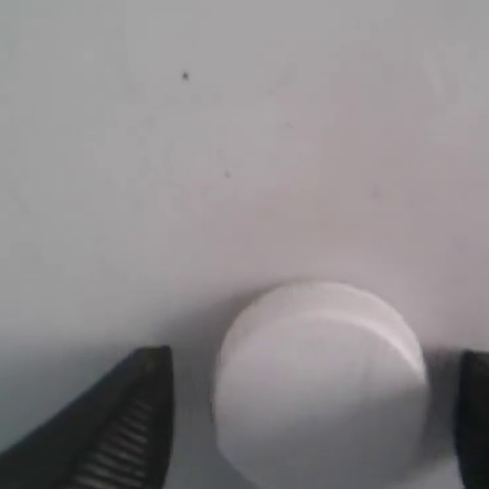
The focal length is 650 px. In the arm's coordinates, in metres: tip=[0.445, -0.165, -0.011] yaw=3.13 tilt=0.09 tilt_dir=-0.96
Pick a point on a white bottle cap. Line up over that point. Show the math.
White bottle cap: at (319, 393)
Where the gripper would land: (325, 398)
Error right in the image: about 0.000 m
Error up in the image: about 0.007 m
Image right, in the arm's axes = (cos(yaw), sin(yaw)) = (cos(3.13), sin(3.13)) = (-1.000, 0.012)
Image up, in the arm's axes = (-sin(yaw), cos(yaw)) = (-0.012, -1.000)
Move = error right * image right + error up * image up = 0.000 * (-1.000, 0.012) + 0.007 * (-0.012, -1.000) = (0.000, -0.007) m
Target = tip + move = (0.445, -0.165) + (0.000, -0.007) = (0.445, -0.172) m
Distance to move = sqrt(0.000^2 + (-0.007)^2) = 0.007 m
Lined up already (within 0.02 m)? 0.007 < 0.02, so yes
